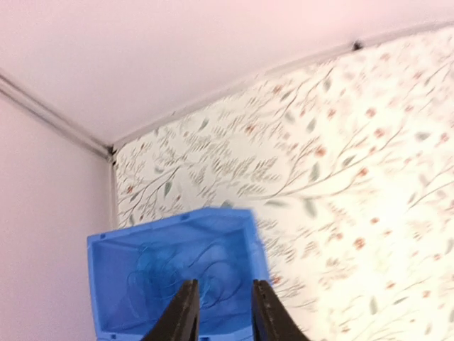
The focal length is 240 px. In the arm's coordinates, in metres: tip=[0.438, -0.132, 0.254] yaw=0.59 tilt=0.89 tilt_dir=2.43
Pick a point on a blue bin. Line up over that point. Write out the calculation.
Blue bin: pixel (139, 264)
Going straight down, the gripper lands at: (281, 269)
Offset right in the picture: about -0.241 m
Offset up in the picture: about 0.004 m
Picture right, in the arm's axes = (cos(yaw), sin(yaw)) = (cos(0.59), sin(0.59)) = (0.831, 0.556)
Picture up, in the arm's axes = (-sin(yaw), cos(yaw)) = (-0.556, 0.831)
Move = offset right * picture right + offset up * picture up = -0.241 * (0.831, 0.556) + 0.004 * (-0.556, 0.831) = (-0.202, -0.131) m
Goal = tip + move = (0.438, -0.132) + (-0.202, -0.131) = (0.236, -0.263) m
Distance to move = sqrt((-0.202)^2 + (-0.131)^2) = 0.241 m
Lined up before the move (within 0.02 m)? 0.241 >= 0.02, so no
